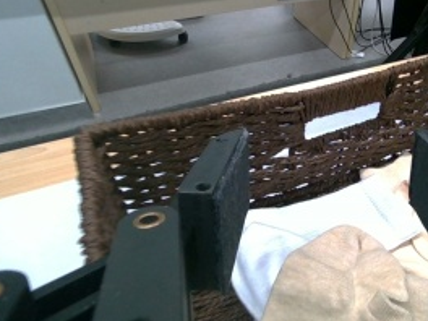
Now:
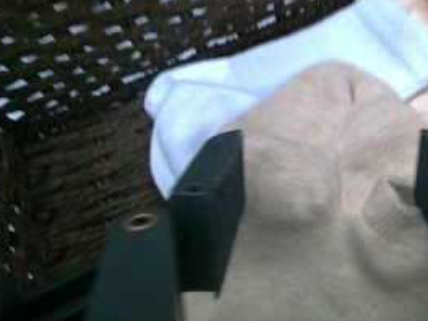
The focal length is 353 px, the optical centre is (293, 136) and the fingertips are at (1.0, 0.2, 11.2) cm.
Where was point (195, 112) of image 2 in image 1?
[262, 243]
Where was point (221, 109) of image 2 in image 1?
[278, 243]
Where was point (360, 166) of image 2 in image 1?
[366, 284]
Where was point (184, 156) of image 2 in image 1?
[254, 270]
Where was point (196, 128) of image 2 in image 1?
[263, 253]
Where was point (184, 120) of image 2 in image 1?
[255, 248]
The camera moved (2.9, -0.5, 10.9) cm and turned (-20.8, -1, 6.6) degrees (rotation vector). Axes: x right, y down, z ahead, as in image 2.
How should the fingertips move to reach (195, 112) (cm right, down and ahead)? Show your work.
In image 1: (262, 243)
Lens distortion: small
Corrected for the turn = (262, 243) rotated by (20.8, 1, -6.6) degrees = (274, 114)
Shift in x = 274 - 195 = 79 px
Pixels from centre = 274 - 293 = -19 px
Depth = (focal length × move right - pixels from centre × move ahead) / shift = (353 × 2.9 - (-19) × 10.9) / 79 = (1023.7 - (-207.1)) / 79 = 1230.8 / 79 = 15.6 cm
Right of the camera = (x - centre x) × depth / focal length = (195 - 293) × 15.6 / 353 = -4.3 cm
Down from the camera = (y - centre y) × depth / focal length = (112 - 136) × 15.6 / 353 = -1.1 cm
From the fingertips = (right, down, depth) - fingertips = (-4.3, -1.1, 15.6) - (1.0, 0.2, 11.2) = (-5.3, -1.3, 4.4) cm
Between the fingers? no
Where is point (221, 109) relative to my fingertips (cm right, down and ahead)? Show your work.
In image 1: (278, 243)
Lens distortion: small
Corrected for the turn = (278, 243) rotated by (20.8, 1, -6.6) degrees = (289, 113)
Shift in x = 289 - 221 = 68 px
Pixels from centre = 289 - 293 = -4 px
Depth = (focal length × move right - pixels from centre × move ahead) / shift = (353 × 2.9 - (-4) × 10.9) / 68 = (1023.7 - (-43.6)) / 68 = 1067.3 / 68 = 15.7 cm
Right of the camera = (x - centre x) × depth / focal length = (221 - 293) × 15.7 / 353 = -3.2 cm
Down from the camera = (y - centre y) × depth / focal length = (109 - 136) × 15.7 / 353 = -1.2 cm
From the fingertips = (right, down, depth) - fingertips = (-3.2, -1.2, 15.7) - (1.0, 0.2, 11.2) = (-4.2, -1.4, 4.5) cm
Between the fingers? no
